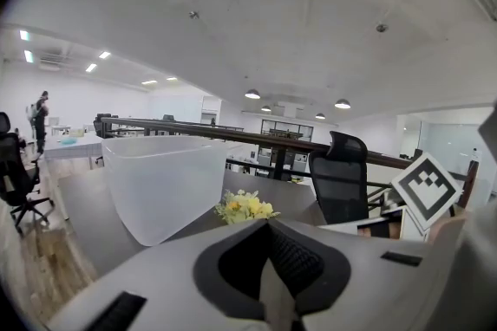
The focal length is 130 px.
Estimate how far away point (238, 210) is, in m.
0.357
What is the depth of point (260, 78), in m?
4.774
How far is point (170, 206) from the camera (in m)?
0.265
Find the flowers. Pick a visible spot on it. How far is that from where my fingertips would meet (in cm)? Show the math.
Where the fingertips would meet: pixel (271, 215), depth ≈ 11.0 cm
Flowers: pixel (245, 207), depth ≈ 35.3 cm
Ahead = object depth − fingertip depth = 35.3 − 11.0 = 24.3 cm
Right of the fingertips ≈ -5.6 cm
Down from the fingertips ≈ 9.6 cm
Distance = √(ahead² + right² + down²) = √(24.3² + (-5.6)² + 9.6²) = 26.7 cm
